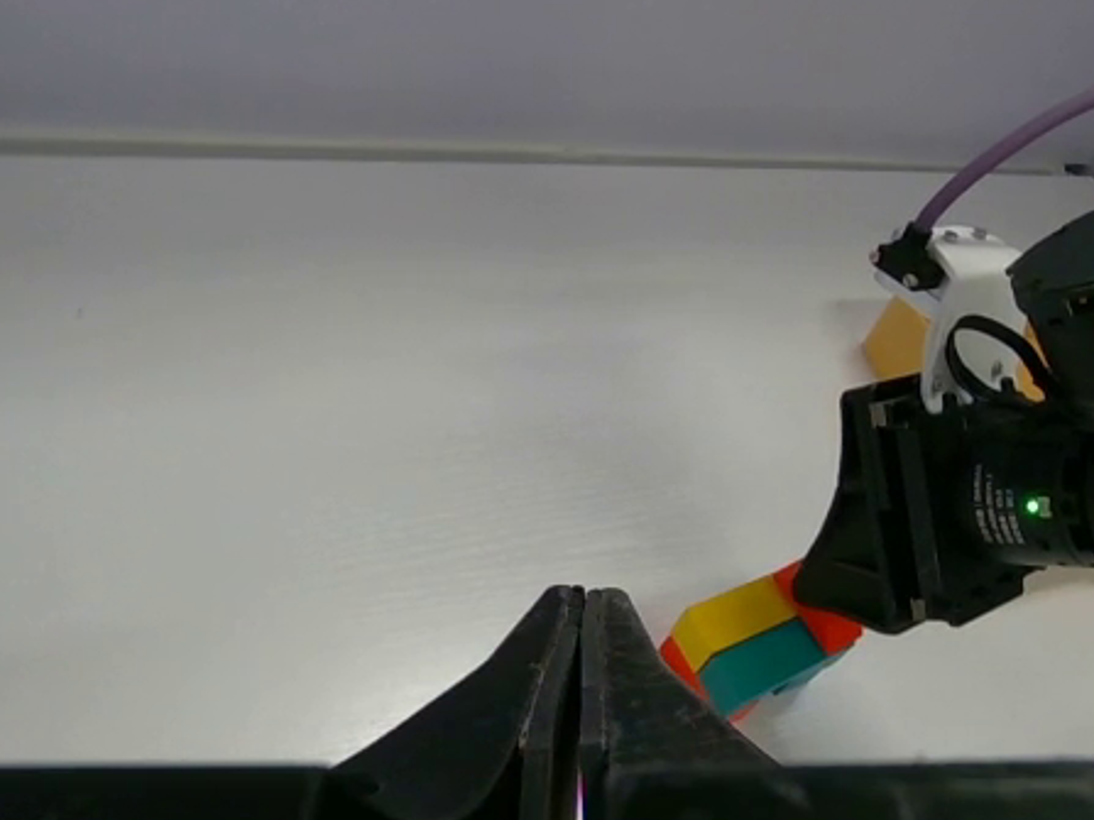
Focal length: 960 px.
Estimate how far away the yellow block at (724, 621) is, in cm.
46.7
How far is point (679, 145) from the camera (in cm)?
80.1
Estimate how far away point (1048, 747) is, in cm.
53.3
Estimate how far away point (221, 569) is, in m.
0.456
